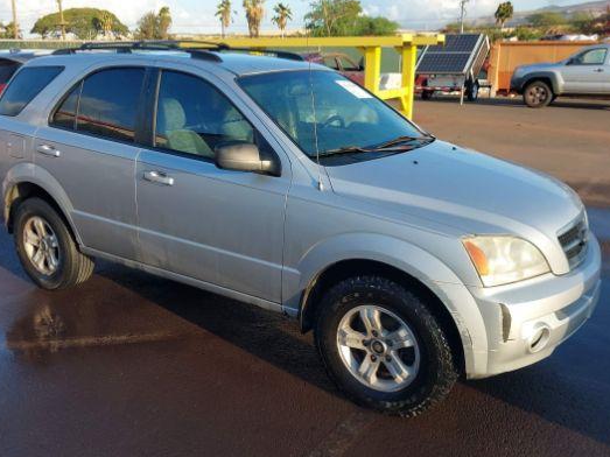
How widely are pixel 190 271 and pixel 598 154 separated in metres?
9.96

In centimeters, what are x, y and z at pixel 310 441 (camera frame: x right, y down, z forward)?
(3, 108, 329)

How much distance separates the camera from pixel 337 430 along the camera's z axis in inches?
133

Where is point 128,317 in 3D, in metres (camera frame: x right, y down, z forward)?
(-1.31, 0.66, 4.78)

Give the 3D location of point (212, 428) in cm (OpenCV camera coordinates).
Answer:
(-48, 105, 339)

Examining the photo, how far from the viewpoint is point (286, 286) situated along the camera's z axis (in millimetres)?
3706

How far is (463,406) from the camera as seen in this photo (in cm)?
362

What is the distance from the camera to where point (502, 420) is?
349 cm

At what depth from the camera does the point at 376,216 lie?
10.9ft

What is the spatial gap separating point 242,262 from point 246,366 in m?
0.69

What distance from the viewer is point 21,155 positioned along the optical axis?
5.00 meters

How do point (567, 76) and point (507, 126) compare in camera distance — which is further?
point (567, 76)

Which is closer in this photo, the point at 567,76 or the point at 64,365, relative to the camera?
the point at 64,365

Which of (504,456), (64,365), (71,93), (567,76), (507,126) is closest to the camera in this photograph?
(504,456)

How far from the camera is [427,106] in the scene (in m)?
22.5

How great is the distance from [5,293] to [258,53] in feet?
9.35

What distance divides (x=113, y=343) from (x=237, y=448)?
1.53m

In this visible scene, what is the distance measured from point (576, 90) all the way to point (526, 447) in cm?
1962

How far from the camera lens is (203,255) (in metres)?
4.05

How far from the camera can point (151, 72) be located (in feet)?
14.3

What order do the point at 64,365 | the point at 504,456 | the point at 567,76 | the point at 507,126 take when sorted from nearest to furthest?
the point at 504,456 < the point at 64,365 < the point at 507,126 < the point at 567,76

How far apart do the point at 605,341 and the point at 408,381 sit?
1.73 metres
